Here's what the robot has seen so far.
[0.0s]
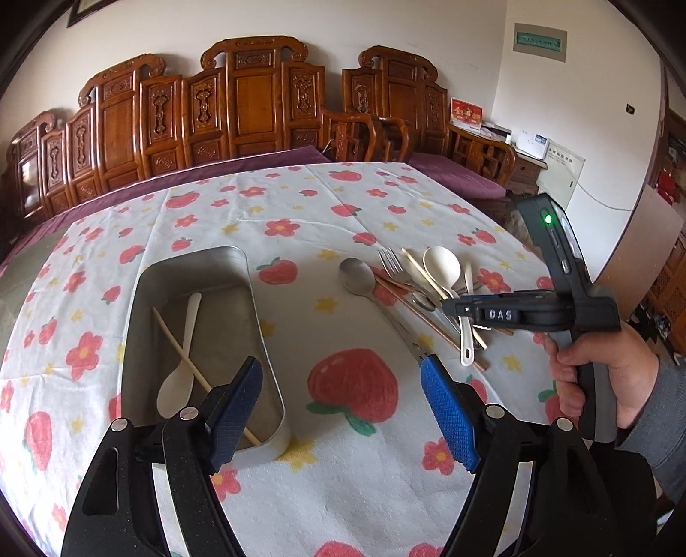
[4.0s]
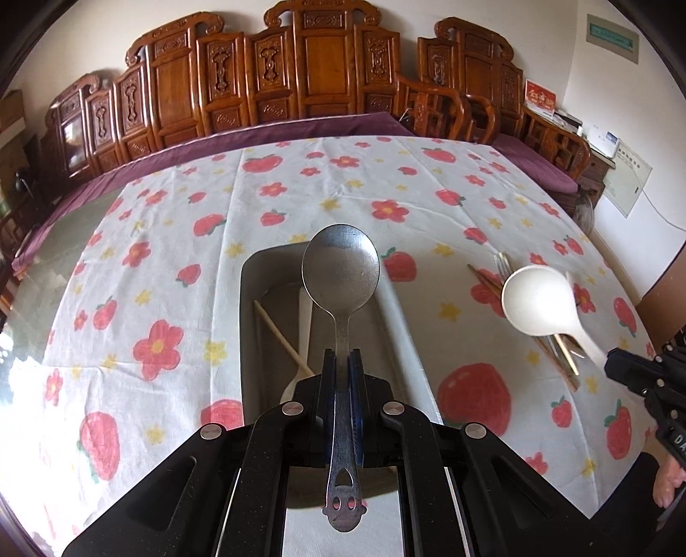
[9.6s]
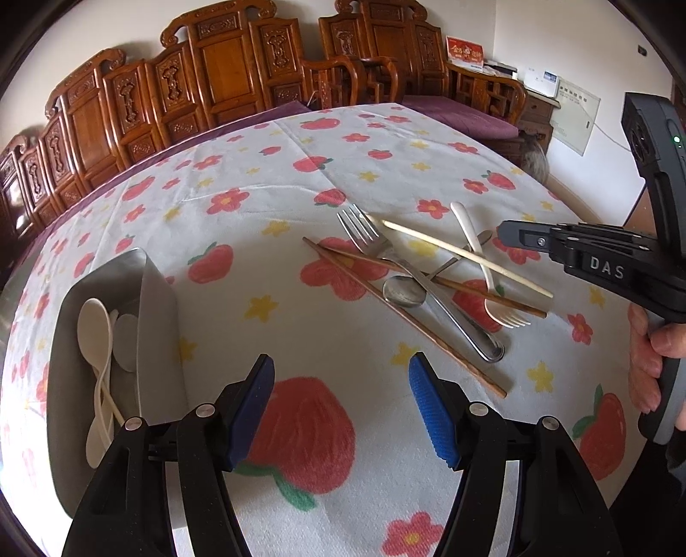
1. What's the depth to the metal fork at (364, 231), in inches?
roughly 9.4 inches
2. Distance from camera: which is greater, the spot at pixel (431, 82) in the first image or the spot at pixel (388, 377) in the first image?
the spot at pixel (431, 82) in the first image
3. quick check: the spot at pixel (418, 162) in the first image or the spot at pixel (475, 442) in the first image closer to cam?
the spot at pixel (475, 442) in the first image
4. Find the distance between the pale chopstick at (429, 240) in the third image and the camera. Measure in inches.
roughly 8.8 inches
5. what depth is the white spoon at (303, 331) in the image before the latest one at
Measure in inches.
roughly 9.2 inches
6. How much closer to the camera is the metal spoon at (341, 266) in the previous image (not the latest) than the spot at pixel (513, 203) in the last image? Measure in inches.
5.0 inches
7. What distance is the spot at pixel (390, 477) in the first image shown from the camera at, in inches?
roughly 6.4 inches
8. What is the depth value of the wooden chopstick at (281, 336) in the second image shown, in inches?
roughly 8.7 inches
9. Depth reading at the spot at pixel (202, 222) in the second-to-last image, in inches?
roughly 13.6 inches
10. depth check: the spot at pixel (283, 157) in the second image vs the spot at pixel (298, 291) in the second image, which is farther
the spot at pixel (283, 157) in the second image
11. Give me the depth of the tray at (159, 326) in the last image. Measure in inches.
roughly 5.9 inches
